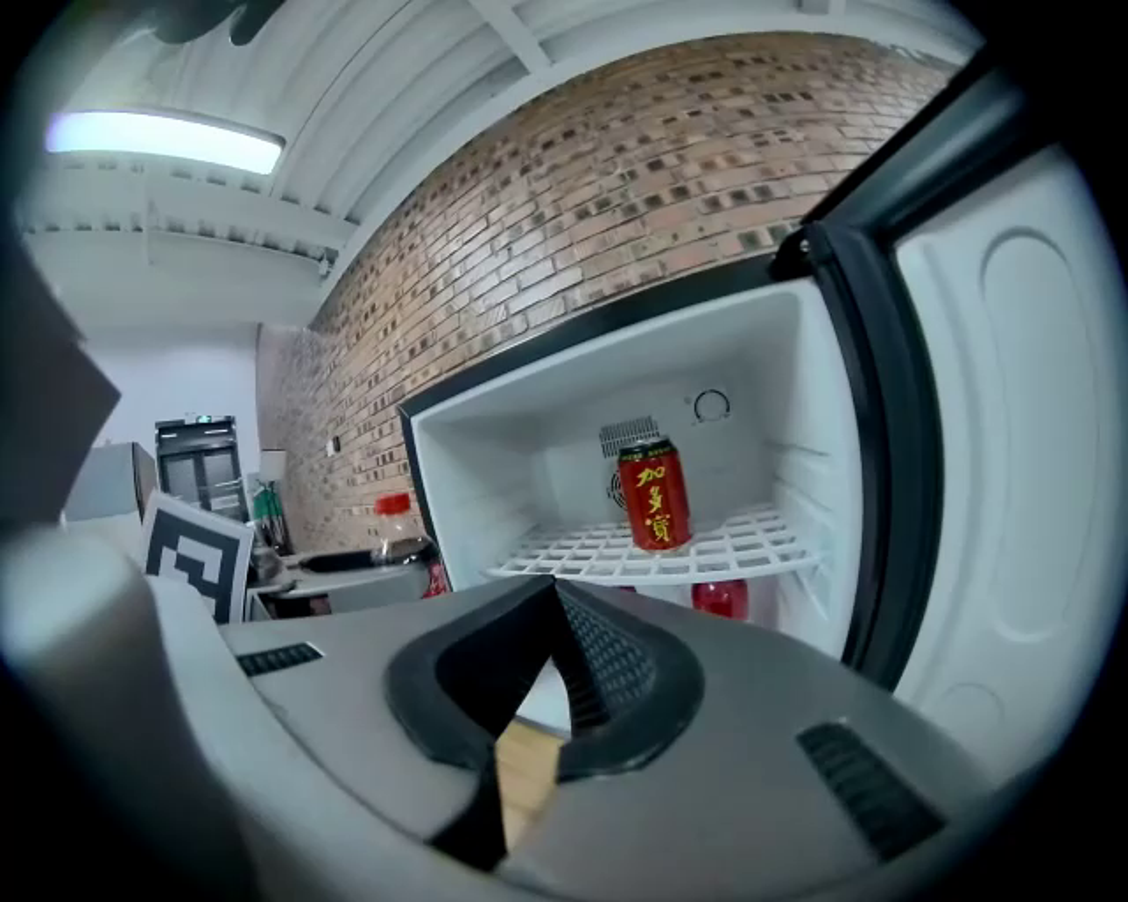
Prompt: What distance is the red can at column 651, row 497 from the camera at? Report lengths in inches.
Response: Approx. 10 in

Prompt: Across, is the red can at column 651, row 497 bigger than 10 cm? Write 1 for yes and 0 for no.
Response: 0

